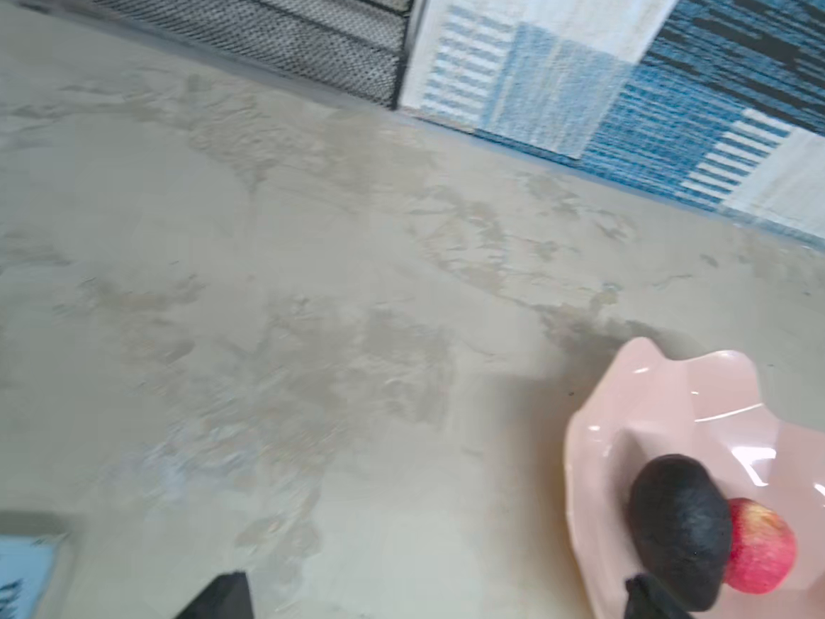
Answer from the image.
The correct sideways move for the gripper to line up with the dark oval avocado near (675, 509) is to the right.
Horizontal direction the small red apple near (760, 562) must be moved in the image to align with the gripper: left.
